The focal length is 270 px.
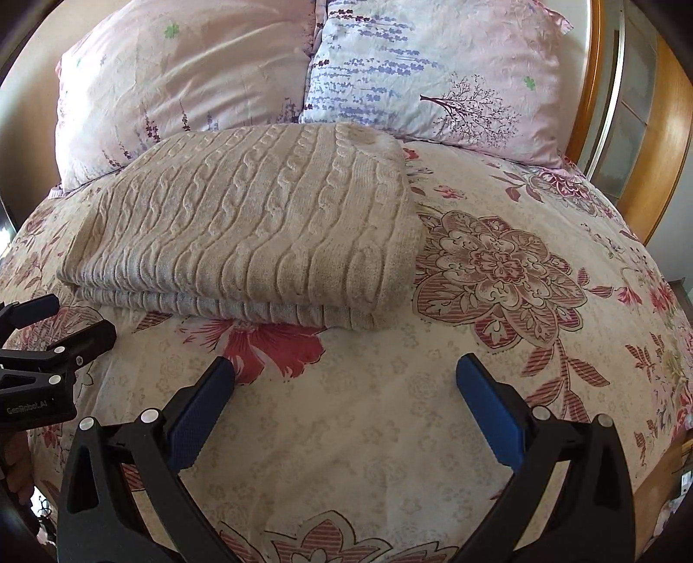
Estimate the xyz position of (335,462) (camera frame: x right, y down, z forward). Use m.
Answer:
(-0.004, 0.067, 0.082)

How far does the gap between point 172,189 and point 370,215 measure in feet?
0.411

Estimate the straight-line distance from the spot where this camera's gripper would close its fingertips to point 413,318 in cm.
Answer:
3.7

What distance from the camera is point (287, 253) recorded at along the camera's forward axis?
0.341 feet

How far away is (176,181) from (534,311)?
0.782 feet

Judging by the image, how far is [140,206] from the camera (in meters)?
0.130

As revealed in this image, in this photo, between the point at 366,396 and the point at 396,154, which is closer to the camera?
the point at 366,396

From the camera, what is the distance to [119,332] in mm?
116

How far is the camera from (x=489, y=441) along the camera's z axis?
7.0 cm

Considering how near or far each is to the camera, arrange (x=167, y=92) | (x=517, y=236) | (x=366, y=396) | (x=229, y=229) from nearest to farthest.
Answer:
(x=366, y=396)
(x=229, y=229)
(x=517, y=236)
(x=167, y=92)

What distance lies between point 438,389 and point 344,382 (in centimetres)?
4.0

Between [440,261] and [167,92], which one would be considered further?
[167,92]

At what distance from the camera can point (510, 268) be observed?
0.158 metres

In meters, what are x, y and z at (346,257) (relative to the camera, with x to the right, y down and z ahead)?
(0.000, -0.009, 0.099)

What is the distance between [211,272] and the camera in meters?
0.104

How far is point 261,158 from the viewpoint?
0.150m

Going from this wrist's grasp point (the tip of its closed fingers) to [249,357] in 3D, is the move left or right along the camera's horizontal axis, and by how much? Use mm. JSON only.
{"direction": "left", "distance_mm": 46}

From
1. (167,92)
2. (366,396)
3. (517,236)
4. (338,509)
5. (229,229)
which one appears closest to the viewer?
(338,509)

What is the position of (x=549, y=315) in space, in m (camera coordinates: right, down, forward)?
(0.127, 0.021, 0.131)

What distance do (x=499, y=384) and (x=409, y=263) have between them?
0.188 ft

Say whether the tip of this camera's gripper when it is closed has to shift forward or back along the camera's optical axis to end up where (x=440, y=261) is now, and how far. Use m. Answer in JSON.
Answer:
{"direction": "forward", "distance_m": 0.031}

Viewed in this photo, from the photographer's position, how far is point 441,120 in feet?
0.914

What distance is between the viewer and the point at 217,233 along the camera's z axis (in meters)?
0.121

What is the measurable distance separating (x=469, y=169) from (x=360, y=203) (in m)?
0.222

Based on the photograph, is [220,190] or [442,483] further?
[220,190]

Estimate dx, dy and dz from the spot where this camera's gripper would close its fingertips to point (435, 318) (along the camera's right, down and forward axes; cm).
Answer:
(4.5, -1.8, 0.2)

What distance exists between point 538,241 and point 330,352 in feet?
0.635
